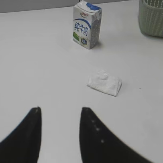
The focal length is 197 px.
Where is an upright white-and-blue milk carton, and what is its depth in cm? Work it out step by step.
Position in the image: (86, 24)
Opposite edges: (85, 47), (88, 2)
Apparent size = √((88 − 85)² + (47 − 2)²) = 45 px
Real size ≈ 10.9 cm
Distance from the camera = focal length × real size / apparent size = 197 × 10.9 / 45 = 47.7 cm
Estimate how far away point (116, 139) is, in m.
0.083
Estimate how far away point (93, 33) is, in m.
0.478
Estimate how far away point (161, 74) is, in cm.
43.7
